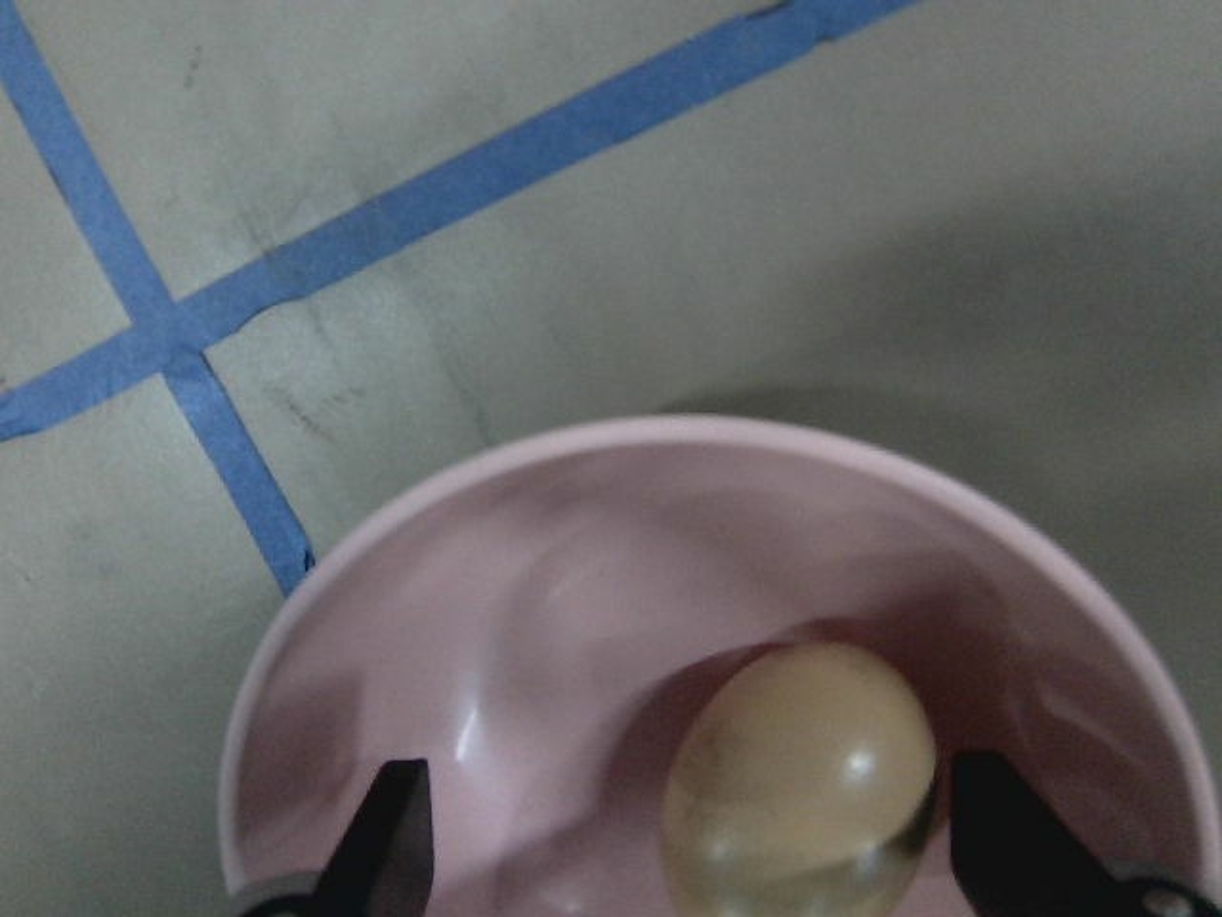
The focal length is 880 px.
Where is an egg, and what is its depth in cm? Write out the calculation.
Location: (799, 782)
Edge pixels: (667, 779), (934, 779)
Size in the image = 934 - 667 = 267 px
Actual size ~ 4.4 cm
Depth = focal length * actual size / size in the image = 880 * 4.4 / 267 = 14.5 cm
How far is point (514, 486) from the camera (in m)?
0.146
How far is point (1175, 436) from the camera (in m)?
0.152
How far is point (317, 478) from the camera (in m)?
0.176
